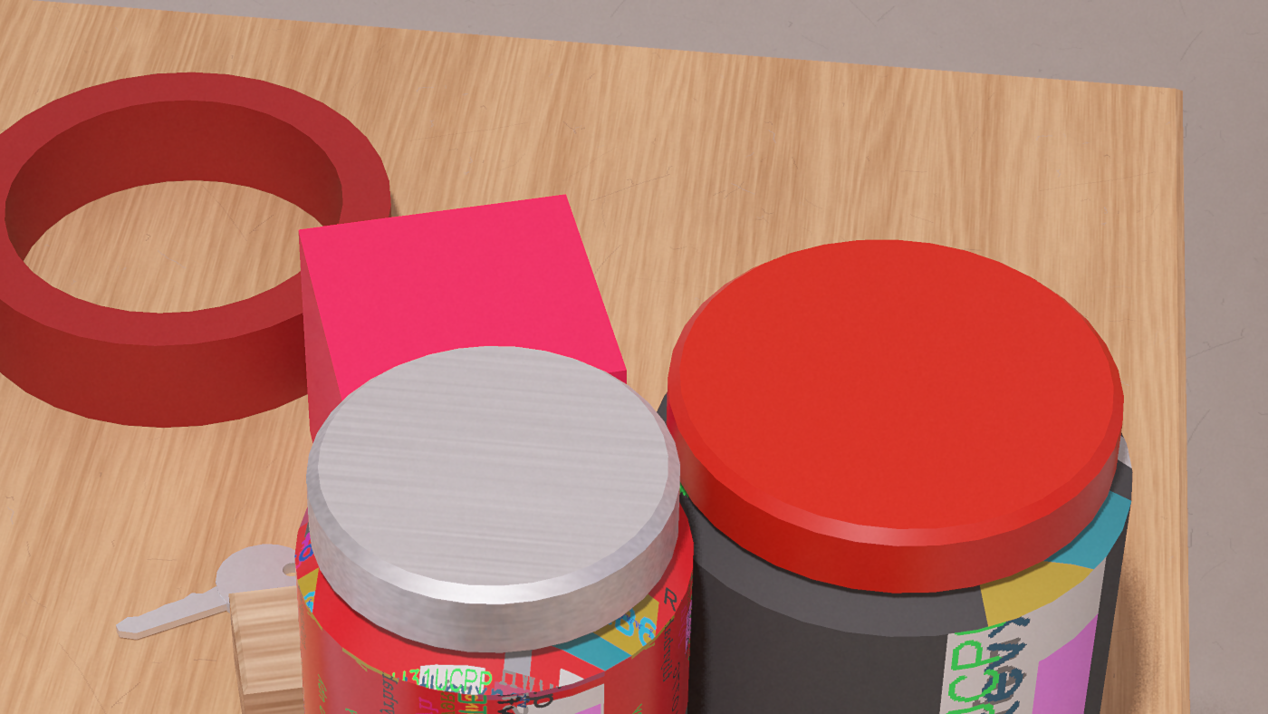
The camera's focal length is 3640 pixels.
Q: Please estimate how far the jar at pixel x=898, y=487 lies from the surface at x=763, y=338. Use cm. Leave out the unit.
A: 4.3
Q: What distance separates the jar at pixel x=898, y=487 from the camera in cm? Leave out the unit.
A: 61.1
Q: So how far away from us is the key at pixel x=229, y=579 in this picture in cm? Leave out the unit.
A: 76.1
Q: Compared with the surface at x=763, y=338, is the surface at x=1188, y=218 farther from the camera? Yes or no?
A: yes
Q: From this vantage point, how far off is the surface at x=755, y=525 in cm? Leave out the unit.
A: 61.3
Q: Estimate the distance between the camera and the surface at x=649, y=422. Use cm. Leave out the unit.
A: 60.0
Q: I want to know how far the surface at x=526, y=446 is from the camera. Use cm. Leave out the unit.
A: 59.5
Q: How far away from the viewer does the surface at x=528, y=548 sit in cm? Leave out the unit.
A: 57.8
